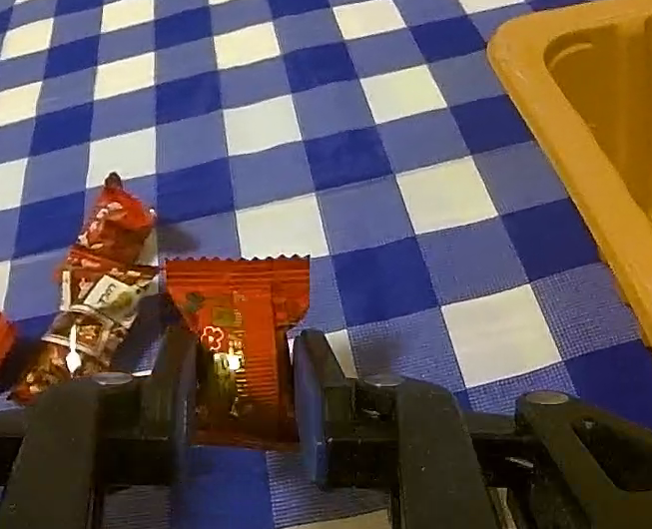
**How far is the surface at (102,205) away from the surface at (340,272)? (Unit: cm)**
8.0 centimeters.

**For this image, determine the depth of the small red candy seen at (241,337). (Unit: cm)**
14.6 centimeters.

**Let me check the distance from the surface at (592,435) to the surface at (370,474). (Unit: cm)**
2.9 centimeters.

